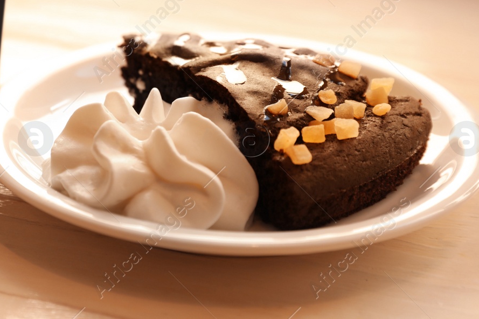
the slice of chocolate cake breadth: 66 millimeters
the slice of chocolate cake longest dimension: 119 millimeters
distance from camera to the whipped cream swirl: 436 millimeters
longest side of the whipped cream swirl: 75 millimeters
